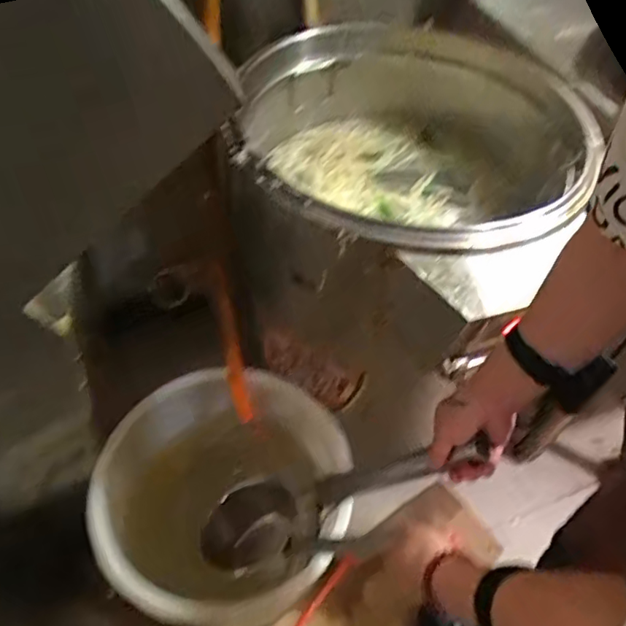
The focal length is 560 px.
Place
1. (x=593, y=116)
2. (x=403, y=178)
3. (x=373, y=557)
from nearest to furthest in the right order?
(x=593, y=116), (x=403, y=178), (x=373, y=557)

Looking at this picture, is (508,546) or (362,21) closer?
(362,21)

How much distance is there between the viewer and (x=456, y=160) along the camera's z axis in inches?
39.42

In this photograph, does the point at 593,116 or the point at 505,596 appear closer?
the point at 505,596

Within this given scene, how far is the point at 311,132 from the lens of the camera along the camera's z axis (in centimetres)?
101.5

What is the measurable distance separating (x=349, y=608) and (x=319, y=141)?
900 millimetres

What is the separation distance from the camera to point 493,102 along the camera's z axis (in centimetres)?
104.7

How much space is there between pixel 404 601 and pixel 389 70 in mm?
1033

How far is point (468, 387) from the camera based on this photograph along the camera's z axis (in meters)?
0.621

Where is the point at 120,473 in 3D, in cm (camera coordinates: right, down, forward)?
(-31.6, 26.2, 92.0)

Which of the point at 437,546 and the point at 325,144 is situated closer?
the point at 325,144

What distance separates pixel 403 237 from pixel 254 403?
1.428 feet

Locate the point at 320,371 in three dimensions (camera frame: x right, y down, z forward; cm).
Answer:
(1.2, 8.9, 86.4)

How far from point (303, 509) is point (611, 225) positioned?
68.3cm

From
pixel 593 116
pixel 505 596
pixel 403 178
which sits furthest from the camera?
pixel 403 178

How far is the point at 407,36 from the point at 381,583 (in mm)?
1062

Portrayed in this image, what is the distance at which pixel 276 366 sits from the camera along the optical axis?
0.944 meters

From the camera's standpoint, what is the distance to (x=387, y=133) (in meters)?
1.043

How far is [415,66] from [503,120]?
0.627ft

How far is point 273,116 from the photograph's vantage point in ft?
3.133

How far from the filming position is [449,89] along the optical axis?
104.6 centimetres

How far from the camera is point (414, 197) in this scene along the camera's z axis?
37.28 inches

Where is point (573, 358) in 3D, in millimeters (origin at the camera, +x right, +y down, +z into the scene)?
(248, 43, 535)
